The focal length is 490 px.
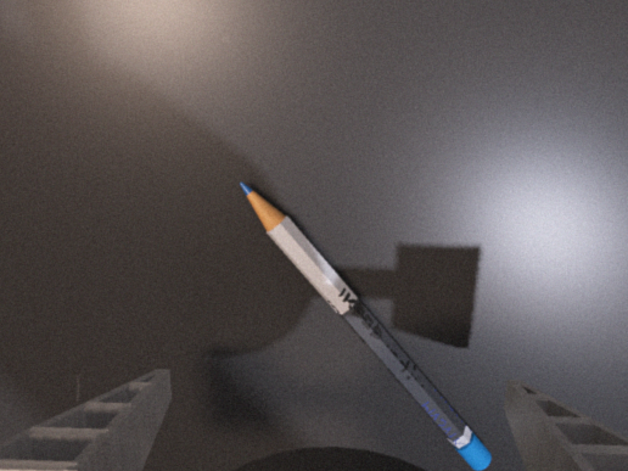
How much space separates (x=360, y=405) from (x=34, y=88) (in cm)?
14.8

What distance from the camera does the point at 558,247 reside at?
0.154 meters

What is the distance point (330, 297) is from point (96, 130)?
88mm

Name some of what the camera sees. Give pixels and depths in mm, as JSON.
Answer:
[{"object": "pencil", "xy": [369, 330], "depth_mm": 159}]

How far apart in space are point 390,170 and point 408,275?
0.036 metres

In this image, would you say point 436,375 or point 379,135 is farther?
point 436,375

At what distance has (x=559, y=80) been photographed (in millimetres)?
137

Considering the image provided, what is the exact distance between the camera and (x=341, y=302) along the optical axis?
156mm

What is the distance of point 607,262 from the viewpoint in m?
0.154

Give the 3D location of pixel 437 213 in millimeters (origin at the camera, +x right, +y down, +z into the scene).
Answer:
(39, -7, 153)

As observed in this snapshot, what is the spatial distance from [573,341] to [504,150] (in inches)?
2.81

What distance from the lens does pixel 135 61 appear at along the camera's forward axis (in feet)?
0.471

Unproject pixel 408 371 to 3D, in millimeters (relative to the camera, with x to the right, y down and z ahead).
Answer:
(31, 45, 163)

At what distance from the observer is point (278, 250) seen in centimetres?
16.0

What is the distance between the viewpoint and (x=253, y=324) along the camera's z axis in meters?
0.170

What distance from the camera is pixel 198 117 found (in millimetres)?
148
